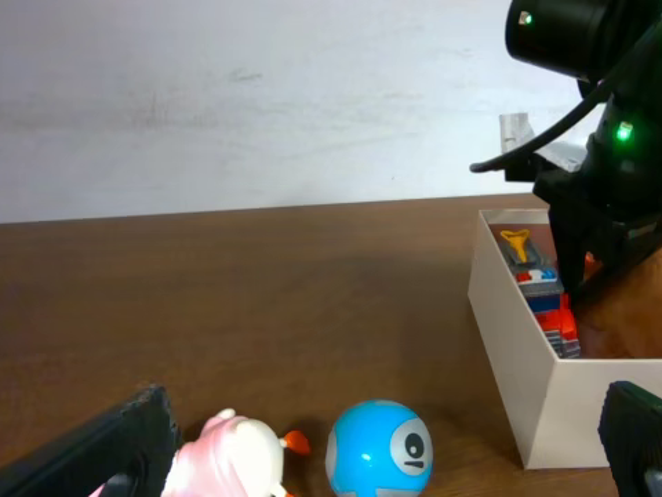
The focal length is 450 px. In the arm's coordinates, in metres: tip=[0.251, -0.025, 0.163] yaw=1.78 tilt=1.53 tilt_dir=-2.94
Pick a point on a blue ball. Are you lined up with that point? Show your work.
Blue ball: pixel (381, 454)
Going straight down, the gripper lands: below the image
Error right in the image ≈ -0.001 m
Error up in the image ≈ 0.080 m
Image right, in the arm's axes = (cos(yaw), sin(yaw)) = (cos(1.78), sin(1.78)) = (-0.208, 0.978)
Image up, in the arm's axes = (-sin(yaw), cos(yaw)) = (-0.978, -0.208)
Move = error right × image right + error up × image up = -0.001 × (-0.208, 0.978) + 0.080 × (-0.978, -0.208) = (-0.078, -0.018) m
Target = tip + move = (0.251, -0.025) + (-0.078, -0.018) = (0.173, -0.043) m
Length of the move = √((-0.078)² + (-0.018)²) = 0.080 m
Lined up (within 0.02 m)? 0.080 ≥ 0.02, so no
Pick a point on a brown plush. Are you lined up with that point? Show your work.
Brown plush: pixel (659, 312)
Going straight down, the gripper lands: below the image
Error right in the image ≈ 0.196 m
Error up in the image ≈ 0.191 m
Image right, in the arm's axes = (cos(yaw), sin(yaw)) = (cos(1.78), sin(1.78)) = (-0.208, 0.978)
Image up, in the arm's axes = (-sin(yaw), cos(yaw)) = (-0.978, -0.208)
Move = error right × image right + error up × image up = 0.196 × (-0.208, 0.978) + 0.191 × (-0.978, -0.208) = (-0.228, 0.152) m
Target = tip + move = (0.251, -0.025) + (-0.228, 0.152) = (0.023, 0.127) m
Length of the move = √((-0.228)² + 0.152²) = 0.274 m
Lined up (within 0.02 m)? 0.274 ≥ 0.02, so no
